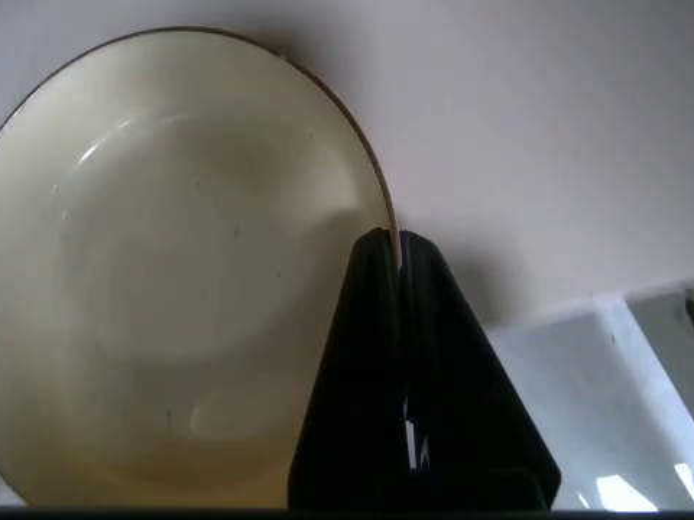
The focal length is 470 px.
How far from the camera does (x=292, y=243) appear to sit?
0.517 ft

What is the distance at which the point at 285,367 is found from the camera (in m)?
0.156

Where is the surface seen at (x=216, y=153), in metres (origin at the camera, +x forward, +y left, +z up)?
(0.161, 0.044, 0.036)

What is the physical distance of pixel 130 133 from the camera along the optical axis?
166mm

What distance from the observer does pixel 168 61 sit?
5.88 inches

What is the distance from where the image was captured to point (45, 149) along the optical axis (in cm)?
16.4

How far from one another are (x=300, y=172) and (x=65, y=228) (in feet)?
0.290

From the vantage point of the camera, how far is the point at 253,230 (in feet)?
0.527

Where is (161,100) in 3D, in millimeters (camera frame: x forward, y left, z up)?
(160, 62, 54)

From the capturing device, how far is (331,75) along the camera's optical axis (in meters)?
0.155

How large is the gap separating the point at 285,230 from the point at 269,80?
4.7 cm

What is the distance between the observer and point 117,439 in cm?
15.7

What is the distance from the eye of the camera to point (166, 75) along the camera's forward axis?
6.02 inches

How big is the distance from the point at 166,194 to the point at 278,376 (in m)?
0.074

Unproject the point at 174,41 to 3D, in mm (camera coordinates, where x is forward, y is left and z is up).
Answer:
(144, 52, 67)

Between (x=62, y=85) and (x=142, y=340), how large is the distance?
0.088 meters

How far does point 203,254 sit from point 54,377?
6.4cm

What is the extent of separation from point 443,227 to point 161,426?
11.4 centimetres
